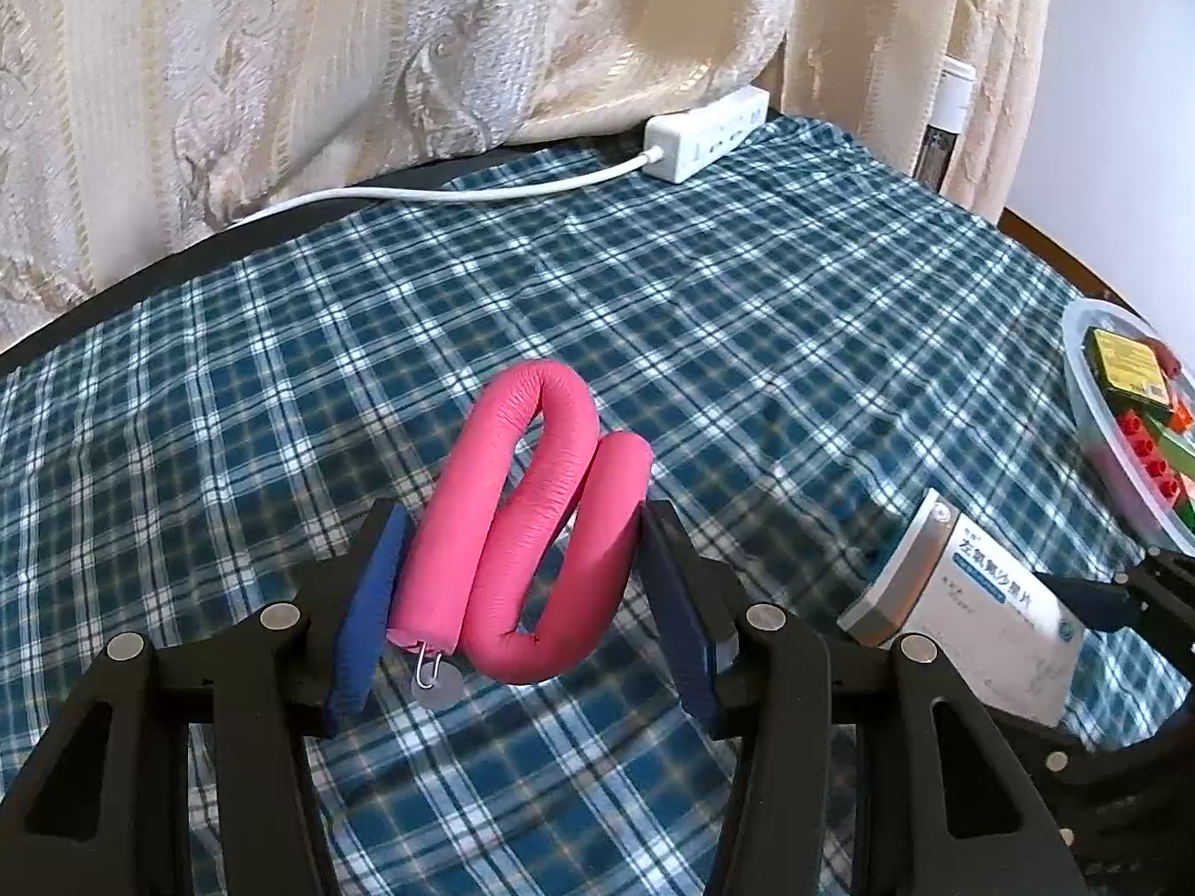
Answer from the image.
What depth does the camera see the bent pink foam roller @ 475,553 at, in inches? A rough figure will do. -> 4 in.
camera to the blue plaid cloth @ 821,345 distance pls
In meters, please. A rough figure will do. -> 0.24 m.
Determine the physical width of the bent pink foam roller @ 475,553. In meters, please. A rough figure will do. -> 0.04 m.
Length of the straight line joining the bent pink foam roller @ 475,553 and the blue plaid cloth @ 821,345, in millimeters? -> 215 mm.
